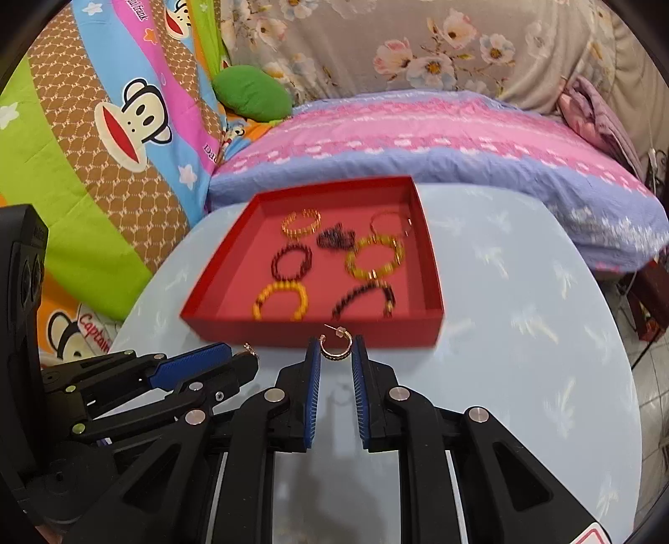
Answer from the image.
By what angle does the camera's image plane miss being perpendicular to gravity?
47 deg.

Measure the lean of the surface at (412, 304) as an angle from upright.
88 deg.

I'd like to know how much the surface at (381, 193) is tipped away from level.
87 deg.

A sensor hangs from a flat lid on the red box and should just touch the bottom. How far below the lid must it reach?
49 millimetres.

